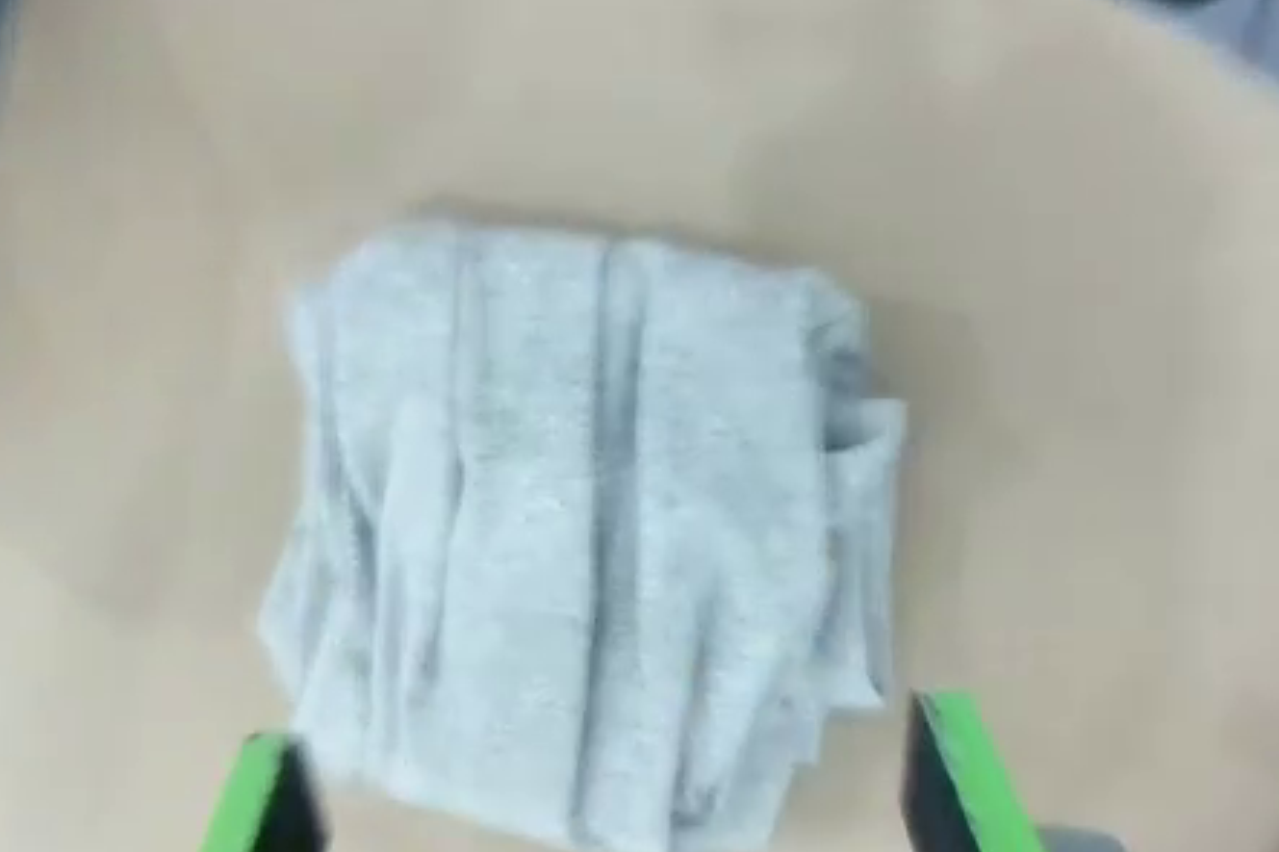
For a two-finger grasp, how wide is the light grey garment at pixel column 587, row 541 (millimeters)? 173 millimeters.
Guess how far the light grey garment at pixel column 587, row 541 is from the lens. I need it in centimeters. 26 centimeters.
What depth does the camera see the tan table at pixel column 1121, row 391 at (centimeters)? 28 centimeters.
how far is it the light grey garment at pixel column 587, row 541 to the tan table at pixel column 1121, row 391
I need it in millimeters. 155 millimeters.
